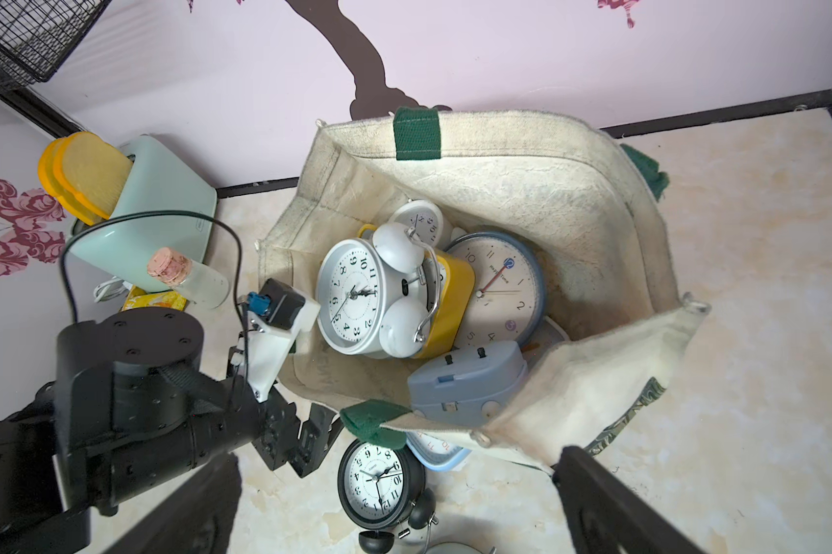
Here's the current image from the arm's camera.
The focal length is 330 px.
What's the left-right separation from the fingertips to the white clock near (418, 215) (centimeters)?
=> 1.8 cm right, roughly.
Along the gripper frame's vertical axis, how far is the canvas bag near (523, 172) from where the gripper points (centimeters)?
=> You'd move 4.4 cm up.
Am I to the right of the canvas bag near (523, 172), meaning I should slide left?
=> Nope.
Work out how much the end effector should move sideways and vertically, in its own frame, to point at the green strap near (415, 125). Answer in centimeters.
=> You'd move 1.2 cm right and 7.4 cm up.
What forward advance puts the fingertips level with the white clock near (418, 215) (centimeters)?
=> 27.9 cm.
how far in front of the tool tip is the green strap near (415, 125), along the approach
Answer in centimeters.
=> Around 24.0 cm to go.
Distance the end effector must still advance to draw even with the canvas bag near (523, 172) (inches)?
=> 8.2 in ahead.
